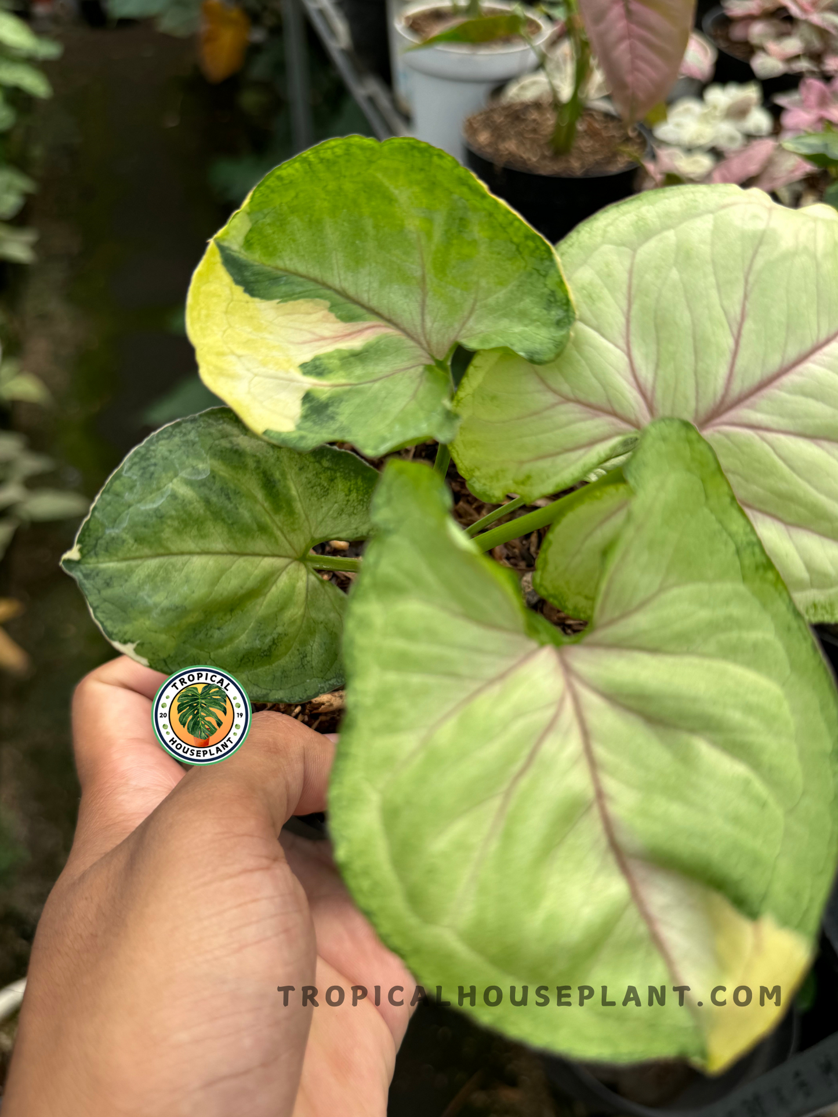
(1) What depth does the camera see the black nursery pot seen at (552, 192) at?
Solution: That's 80cm.
(2) Quick one: depth of the spot at pixel (226, 272)?
Solution: It's roughly 51cm from the lens.
(3) please estimate depth for the spot at pixel (773, 387)
Solution: 50cm.
(4) In this picture, how far from the camera is the spot at pixel (467, 633)?
Solution: It's roughly 41cm from the lens.
